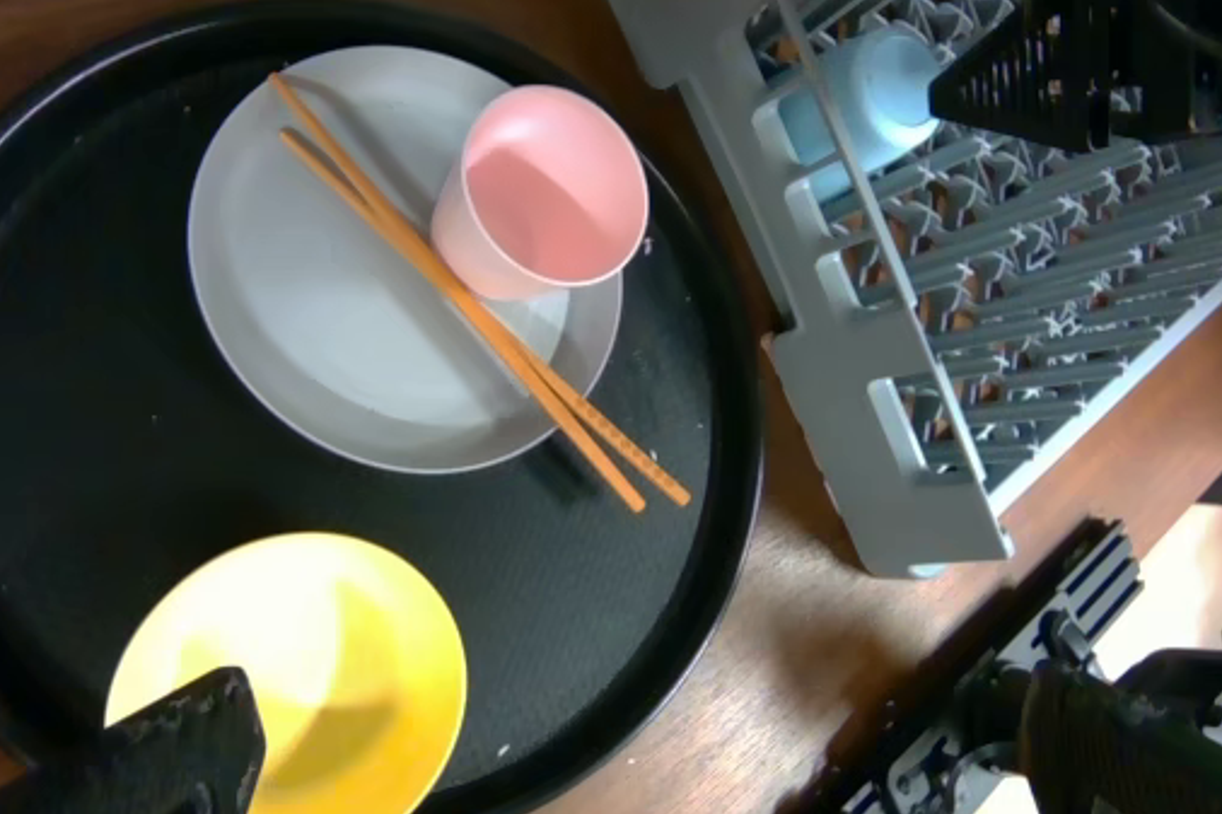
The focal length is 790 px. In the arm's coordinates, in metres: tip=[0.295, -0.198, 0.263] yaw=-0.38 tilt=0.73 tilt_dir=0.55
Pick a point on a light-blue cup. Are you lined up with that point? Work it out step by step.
Light-blue cup: pixel (877, 66)
Spot straight below the gripper: (348, 571)
Offset right in the image ~ 0.212 m
Offset up in the image ~ 0.234 m
Image right, in the arm's axes = (cos(yaw), sin(yaw)) = (cos(-0.38), sin(-0.38)) = (0.929, -0.371)
Image up, in the arm's axes = (-sin(yaw), cos(yaw)) = (0.371, 0.929)
Move = offset right * image right + offset up * image up = 0.212 * (0.929, -0.371) + 0.234 * (0.371, 0.929) = (0.284, 0.139) m
Target = tip + move = (0.295, -0.198) + (0.284, 0.139) = (0.579, -0.059) m
Distance to move = sqrt(0.284**2 + 0.139**2) = 0.316 m
Lined up (within 0.02 m)? 0.316 >= 0.02, so no
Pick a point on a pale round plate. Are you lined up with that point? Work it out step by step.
Pale round plate: pixel (358, 356)
Spot straight below the gripper: (348, 571)
Offset right in the image ~ 0.004 m
Offset up in the image ~ 0.091 m
Image right, in the arm's axes = (cos(yaw), sin(yaw)) = (cos(-0.38), sin(-0.38)) = (0.929, -0.371)
Image up, in the arm's axes = (-sin(yaw), cos(yaw)) = (0.371, 0.929)
Move = offset right * image right + offset up * image up = 0.004 * (0.929, -0.371) + 0.091 * (0.371, 0.929) = (0.037, 0.083) m
Target = tip + move = (0.295, -0.198) + (0.037, 0.083) = (0.332, -0.115) m
Distance to move = sqrt(0.037**2 + 0.083**2) = 0.091 m
Lined up (within 0.02 m)? 0.091 >= 0.02, so no
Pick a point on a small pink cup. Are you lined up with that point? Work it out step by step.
Small pink cup: pixel (539, 218)
Spot straight below the gripper: (348, 571)
Offset right in the image ~ 0.071 m
Offset up in the image ~ 0.153 m
Image right, in the arm's axes = (cos(yaw), sin(yaw)) = (cos(-0.38), sin(-0.38)) = (0.929, -0.371)
Image up, in the arm's axes = (-sin(yaw), cos(yaw)) = (0.371, 0.929)
Move = offset right * image right + offset up * image up = 0.071 * (0.929, -0.371) + 0.153 * (0.371, 0.929) = (0.123, 0.116) m
Target = tip + move = (0.295, -0.198) + (0.123, 0.116) = (0.418, -0.082) m
Distance to move = sqrt(0.123**2 + 0.116**2) = 0.169 m
Lined up (within 0.02 m)? 0.169 >= 0.02, so no
